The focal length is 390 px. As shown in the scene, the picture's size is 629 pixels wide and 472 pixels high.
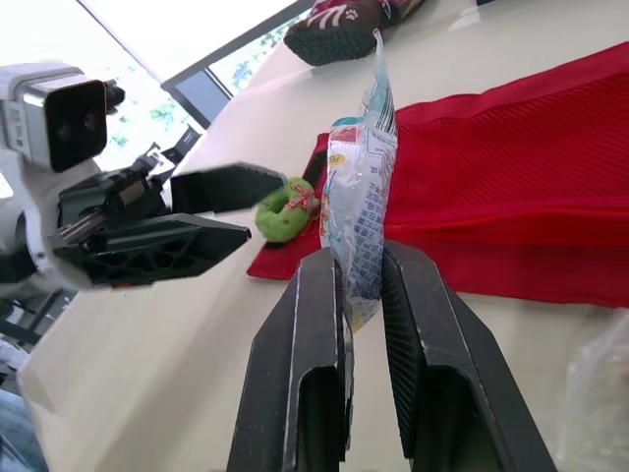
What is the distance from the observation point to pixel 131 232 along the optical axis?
0.600ft

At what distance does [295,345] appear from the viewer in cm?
6.3

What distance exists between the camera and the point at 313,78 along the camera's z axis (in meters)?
0.572

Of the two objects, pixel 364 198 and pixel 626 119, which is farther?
pixel 626 119

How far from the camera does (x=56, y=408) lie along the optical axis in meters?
0.435

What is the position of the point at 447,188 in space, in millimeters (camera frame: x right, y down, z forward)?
(92, -34, 265)

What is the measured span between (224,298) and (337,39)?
36.4cm

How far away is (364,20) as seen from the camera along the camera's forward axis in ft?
1.536

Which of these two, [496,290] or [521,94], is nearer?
[496,290]

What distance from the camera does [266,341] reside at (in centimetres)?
6.6

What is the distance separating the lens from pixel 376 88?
100 mm

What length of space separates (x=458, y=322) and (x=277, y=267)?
278 mm

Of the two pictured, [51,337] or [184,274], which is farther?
[51,337]

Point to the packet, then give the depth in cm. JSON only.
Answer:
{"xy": [359, 188], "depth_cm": 8.9}

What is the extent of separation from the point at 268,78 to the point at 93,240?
23.66 inches

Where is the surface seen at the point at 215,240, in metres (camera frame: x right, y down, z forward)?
(-0.045, 0.001, 0.174)

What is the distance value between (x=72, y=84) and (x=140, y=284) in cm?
10.5

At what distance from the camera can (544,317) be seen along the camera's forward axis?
0.595 ft
